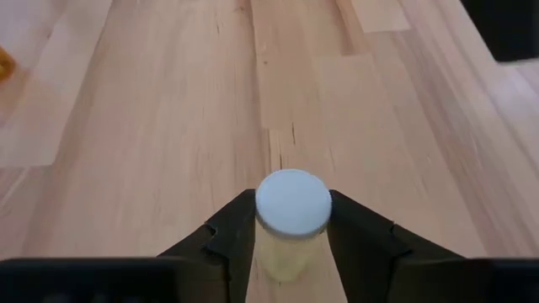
Measure the gap from the fingertips to the small bottle at (292, 193).
1.1 centimetres
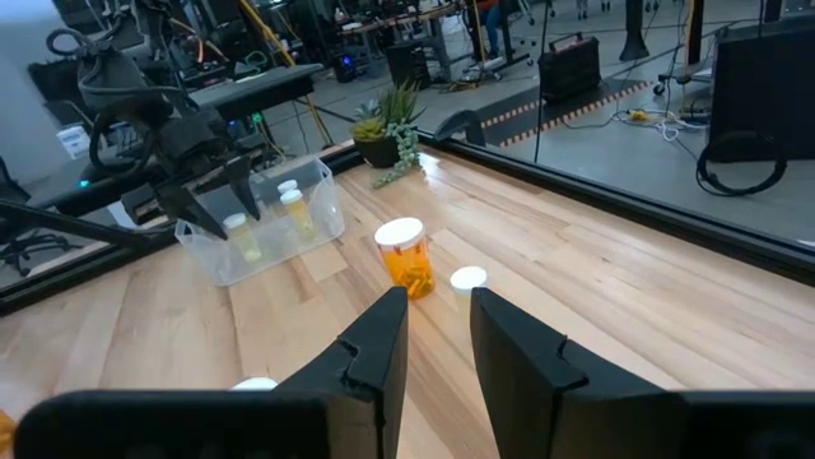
Measure the gap from the fingertips to the white cap at (400, 233).
a) 10.2 centimetres
b) 16.5 centimetres
c) 6.3 centimetres
d) 26.8 centimetres
d
